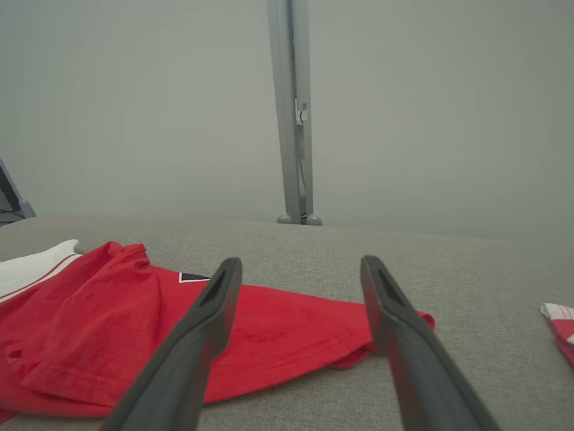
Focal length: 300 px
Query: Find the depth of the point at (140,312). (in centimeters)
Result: 23.7
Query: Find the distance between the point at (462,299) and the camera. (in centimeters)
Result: 28.2
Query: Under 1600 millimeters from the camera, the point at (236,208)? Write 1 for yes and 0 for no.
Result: 1
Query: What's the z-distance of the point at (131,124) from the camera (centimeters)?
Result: 79.4
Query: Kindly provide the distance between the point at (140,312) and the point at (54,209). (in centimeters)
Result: 107.1
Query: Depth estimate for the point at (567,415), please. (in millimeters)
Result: 175
